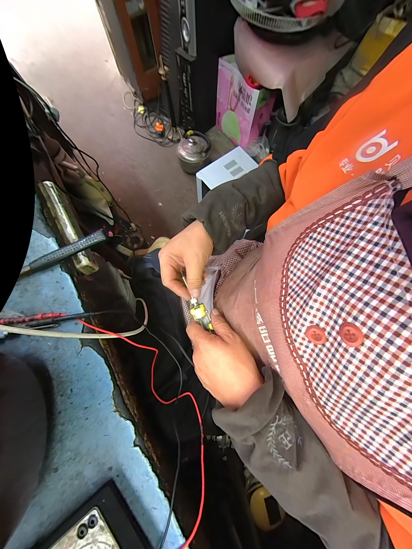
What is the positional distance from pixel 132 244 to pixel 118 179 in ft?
1.886

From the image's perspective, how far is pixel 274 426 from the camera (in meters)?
0.202

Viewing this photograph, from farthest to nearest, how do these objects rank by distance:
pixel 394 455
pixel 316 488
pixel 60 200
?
pixel 60 200
pixel 316 488
pixel 394 455

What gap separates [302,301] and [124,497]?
0.341 meters

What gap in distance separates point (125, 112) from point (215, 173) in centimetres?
122.3

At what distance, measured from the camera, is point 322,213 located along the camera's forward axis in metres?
0.174

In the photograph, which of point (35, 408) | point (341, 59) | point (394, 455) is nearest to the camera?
point (394, 455)

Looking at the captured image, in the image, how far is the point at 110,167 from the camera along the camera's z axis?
4.403 ft

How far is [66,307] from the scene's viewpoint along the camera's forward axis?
0.290 m

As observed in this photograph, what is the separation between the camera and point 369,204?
0.142 m

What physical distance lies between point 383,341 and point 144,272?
0.517 m

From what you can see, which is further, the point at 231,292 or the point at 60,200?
the point at 60,200

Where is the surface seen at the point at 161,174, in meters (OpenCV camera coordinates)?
(-0.341, -0.773, 1.371)

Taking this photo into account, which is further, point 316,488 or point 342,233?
point 316,488

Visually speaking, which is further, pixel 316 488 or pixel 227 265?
pixel 227 265

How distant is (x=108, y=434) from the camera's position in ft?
0.815

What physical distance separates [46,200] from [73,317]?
0.872 feet

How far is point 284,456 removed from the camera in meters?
0.194

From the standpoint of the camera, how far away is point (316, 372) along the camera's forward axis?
16.0cm

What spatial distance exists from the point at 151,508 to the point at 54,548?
0.333 ft

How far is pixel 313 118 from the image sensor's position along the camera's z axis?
3.604 ft

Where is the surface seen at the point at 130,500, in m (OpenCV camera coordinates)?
(-0.100, 0.297, 0.233)

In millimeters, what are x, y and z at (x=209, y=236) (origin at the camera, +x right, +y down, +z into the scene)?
(5, -61, 289)
